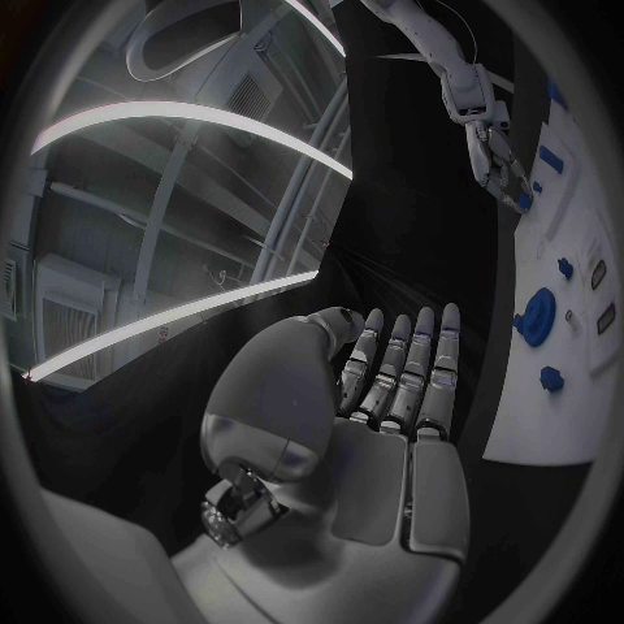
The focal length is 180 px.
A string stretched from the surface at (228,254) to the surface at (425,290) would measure 231 centimeters.
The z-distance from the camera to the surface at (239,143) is 171 centimeters.
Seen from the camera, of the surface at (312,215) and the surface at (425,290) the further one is the surface at (312,215).
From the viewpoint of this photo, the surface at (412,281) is 107 centimeters away.
